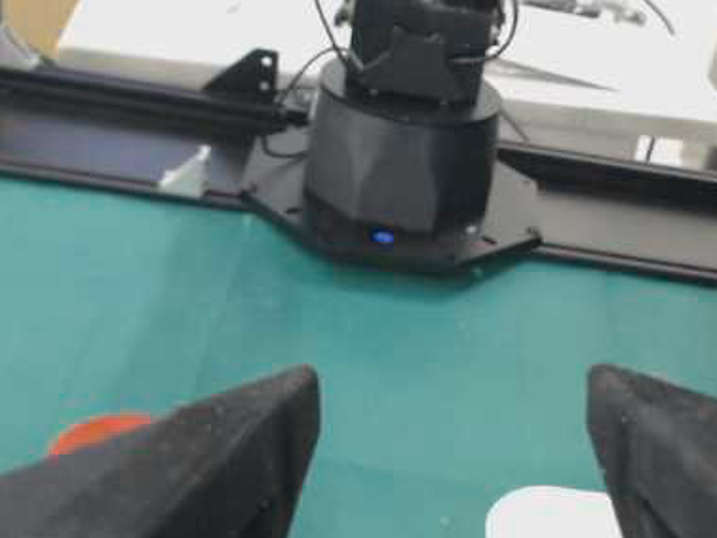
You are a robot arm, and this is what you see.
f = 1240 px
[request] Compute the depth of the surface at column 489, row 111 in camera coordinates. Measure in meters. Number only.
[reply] 0.828
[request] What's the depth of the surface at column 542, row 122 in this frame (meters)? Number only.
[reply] 1.320
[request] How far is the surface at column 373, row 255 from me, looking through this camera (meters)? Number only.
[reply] 0.793
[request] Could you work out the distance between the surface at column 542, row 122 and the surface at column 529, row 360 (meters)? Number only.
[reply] 0.631
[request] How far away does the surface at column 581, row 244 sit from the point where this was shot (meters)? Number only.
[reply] 0.885
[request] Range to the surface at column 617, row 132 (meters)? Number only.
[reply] 1.329
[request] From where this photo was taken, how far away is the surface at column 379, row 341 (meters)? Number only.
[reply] 0.727
